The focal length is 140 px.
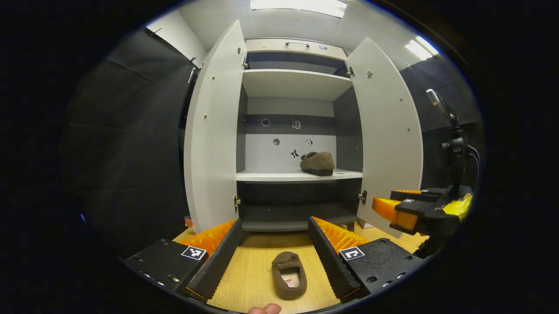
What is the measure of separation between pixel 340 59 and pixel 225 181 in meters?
0.897

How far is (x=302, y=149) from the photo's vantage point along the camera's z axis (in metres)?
0.746

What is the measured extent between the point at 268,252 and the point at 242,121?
637 mm

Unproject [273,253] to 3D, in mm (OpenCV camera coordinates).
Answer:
(-18, 397, 404)

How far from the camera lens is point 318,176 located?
0.436 m

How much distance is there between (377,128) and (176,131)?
43.76 inches

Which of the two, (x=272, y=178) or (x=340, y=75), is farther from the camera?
(x=340, y=75)

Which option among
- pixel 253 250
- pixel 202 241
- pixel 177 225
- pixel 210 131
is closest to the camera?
pixel 202 241

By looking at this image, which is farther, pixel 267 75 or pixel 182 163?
pixel 182 163

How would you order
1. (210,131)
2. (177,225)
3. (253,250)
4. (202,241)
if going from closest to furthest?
(202,241)
(210,131)
(253,250)
(177,225)

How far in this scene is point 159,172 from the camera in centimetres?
58.7

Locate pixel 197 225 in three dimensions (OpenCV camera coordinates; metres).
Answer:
(-0.137, 0.128, 0.183)

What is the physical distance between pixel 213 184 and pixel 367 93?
0.647 metres

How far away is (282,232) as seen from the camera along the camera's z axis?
578mm

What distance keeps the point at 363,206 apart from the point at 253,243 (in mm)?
471

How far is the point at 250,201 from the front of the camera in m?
0.692

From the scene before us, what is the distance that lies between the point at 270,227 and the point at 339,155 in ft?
1.777

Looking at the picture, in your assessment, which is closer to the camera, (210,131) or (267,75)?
(210,131)

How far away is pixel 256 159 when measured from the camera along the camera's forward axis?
0.730 meters

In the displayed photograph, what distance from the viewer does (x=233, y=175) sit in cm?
42.4

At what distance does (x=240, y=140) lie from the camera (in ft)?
1.913

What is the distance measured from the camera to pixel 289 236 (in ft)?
1.769

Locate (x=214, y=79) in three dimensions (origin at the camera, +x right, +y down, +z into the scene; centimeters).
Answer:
(-14.1, -19.8, 23.8)
